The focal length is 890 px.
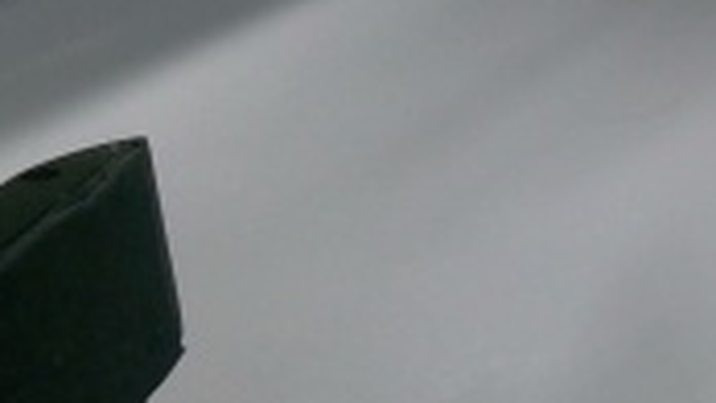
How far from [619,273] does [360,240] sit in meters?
0.050

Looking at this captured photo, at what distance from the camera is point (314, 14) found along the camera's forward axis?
0.214 meters

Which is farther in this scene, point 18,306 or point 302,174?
point 302,174

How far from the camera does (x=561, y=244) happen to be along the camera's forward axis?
16.9cm

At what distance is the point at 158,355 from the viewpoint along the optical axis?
97mm

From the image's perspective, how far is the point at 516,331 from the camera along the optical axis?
0.157 metres

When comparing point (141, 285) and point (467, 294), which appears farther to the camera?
point (467, 294)

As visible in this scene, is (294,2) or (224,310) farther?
(294,2)

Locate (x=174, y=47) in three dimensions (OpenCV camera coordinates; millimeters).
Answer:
(-39, -34, 207)

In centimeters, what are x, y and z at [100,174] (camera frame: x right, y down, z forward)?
(-2.3, -0.3, 8.9)

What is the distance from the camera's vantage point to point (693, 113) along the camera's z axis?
190 millimetres

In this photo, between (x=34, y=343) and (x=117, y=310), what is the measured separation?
1.2cm

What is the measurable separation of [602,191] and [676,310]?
31 millimetres

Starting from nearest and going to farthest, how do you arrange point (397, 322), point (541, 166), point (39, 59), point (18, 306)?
point (18, 306), point (397, 322), point (541, 166), point (39, 59)

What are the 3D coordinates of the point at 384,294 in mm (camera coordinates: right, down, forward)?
(5, 17, 164)

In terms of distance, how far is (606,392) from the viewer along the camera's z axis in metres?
0.148

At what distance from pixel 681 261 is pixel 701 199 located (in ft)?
0.057

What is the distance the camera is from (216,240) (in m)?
0.173

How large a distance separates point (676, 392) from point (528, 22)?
100 mm

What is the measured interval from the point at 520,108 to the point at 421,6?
1.58 inches

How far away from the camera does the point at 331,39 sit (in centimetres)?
20.8

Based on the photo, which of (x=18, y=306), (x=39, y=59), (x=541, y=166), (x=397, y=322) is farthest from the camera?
(x=39, y=59)

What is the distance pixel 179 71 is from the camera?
0.663 ft
